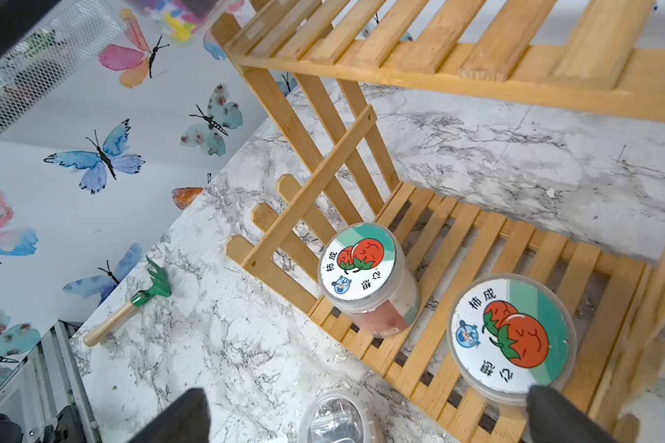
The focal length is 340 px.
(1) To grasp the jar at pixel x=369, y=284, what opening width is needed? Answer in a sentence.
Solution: To grasp the jar at pixel x=369, y=284, the gripper must open about 2.9 inches.
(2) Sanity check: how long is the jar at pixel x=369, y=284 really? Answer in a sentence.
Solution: At full length, the jar at pixel x=369, y=284 measures close to 4.4 inches.
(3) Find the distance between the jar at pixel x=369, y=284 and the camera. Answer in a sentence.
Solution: The depth of the jar at pixel x=369, y=284 is 11.8 inches.
